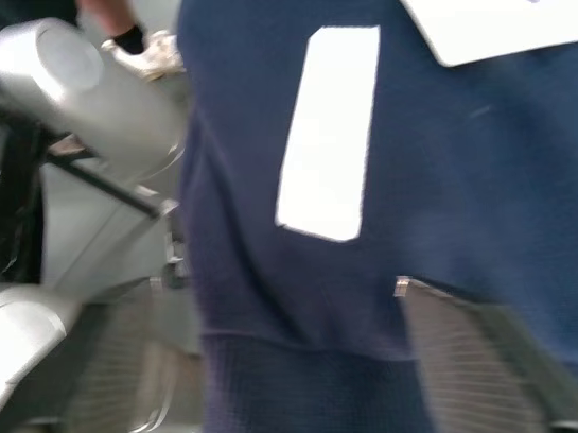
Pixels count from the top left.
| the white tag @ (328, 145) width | 25 mm |
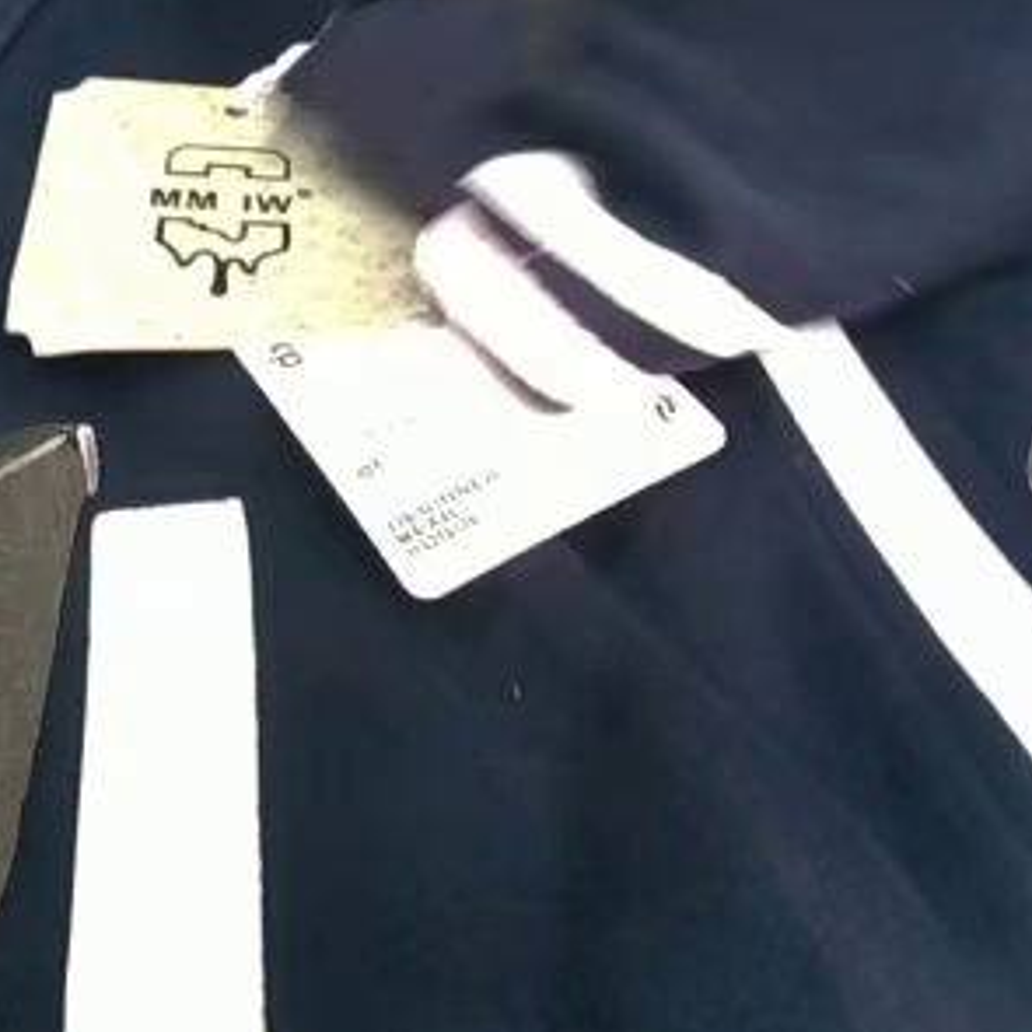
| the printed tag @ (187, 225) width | 62 mm |
